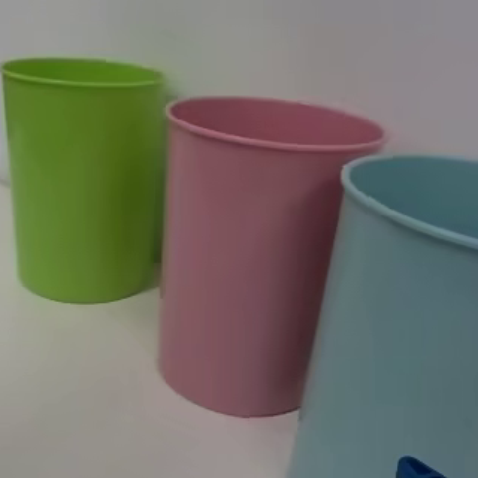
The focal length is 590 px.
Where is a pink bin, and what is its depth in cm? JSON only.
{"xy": [251, 212], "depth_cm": 38.6}
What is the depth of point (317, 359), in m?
0.352
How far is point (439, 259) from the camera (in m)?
0.251
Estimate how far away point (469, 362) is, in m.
0.265
